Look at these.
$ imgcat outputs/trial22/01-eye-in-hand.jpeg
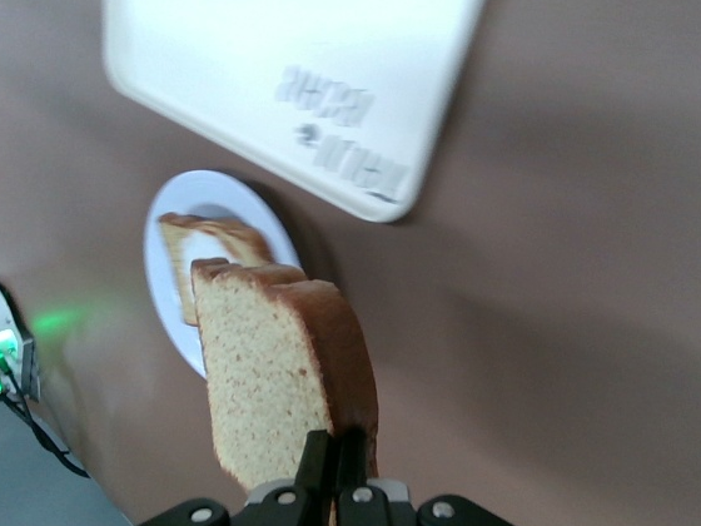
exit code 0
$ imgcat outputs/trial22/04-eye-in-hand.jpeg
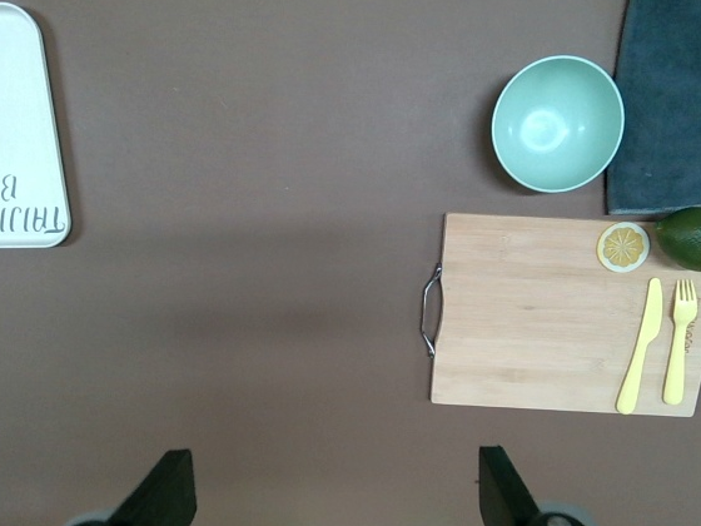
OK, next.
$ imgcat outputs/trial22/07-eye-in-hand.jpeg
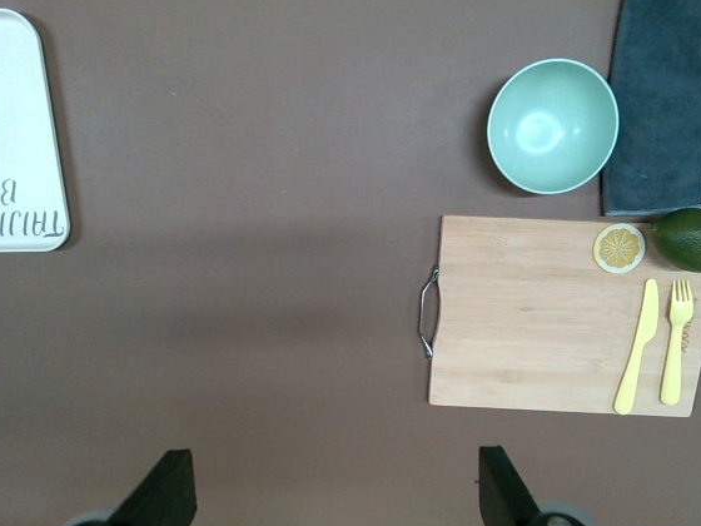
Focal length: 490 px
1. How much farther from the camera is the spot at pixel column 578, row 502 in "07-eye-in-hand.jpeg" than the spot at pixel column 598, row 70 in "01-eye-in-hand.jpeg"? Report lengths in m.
0.348
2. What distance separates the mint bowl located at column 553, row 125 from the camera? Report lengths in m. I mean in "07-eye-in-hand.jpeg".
0.528
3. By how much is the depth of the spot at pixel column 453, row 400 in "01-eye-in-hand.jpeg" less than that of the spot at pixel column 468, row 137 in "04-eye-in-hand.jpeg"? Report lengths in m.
0.171
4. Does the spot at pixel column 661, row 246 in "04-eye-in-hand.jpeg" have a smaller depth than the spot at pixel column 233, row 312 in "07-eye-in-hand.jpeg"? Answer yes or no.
yes
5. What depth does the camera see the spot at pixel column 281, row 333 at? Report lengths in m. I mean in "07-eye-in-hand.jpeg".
0.601
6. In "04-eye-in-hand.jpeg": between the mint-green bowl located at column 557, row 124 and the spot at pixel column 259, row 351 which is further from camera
spot at pixel column 259, row 351
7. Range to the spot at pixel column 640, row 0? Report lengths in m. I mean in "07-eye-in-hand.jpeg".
0.504
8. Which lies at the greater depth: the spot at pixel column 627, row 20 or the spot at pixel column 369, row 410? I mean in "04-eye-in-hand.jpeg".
spot at pixel column 369, row 410
